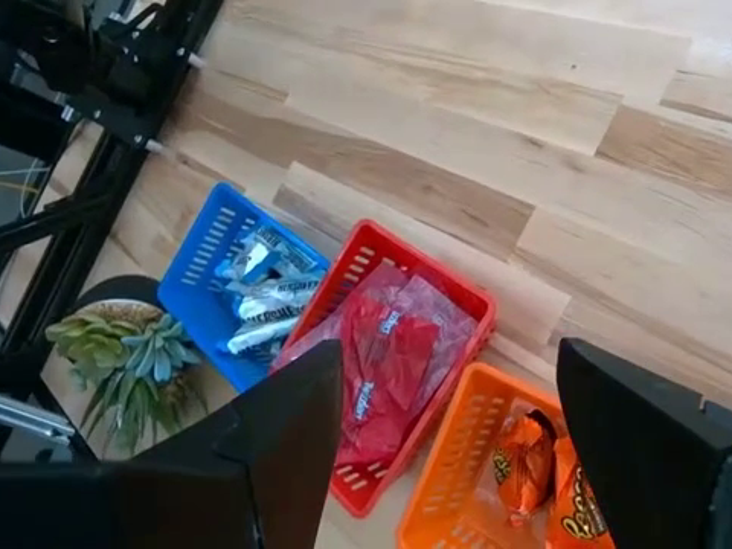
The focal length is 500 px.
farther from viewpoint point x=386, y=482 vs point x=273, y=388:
point x=386, y=482
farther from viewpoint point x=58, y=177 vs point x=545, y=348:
point x=58, y=177
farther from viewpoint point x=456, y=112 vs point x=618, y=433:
point x=456, y=112
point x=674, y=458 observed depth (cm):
6.3
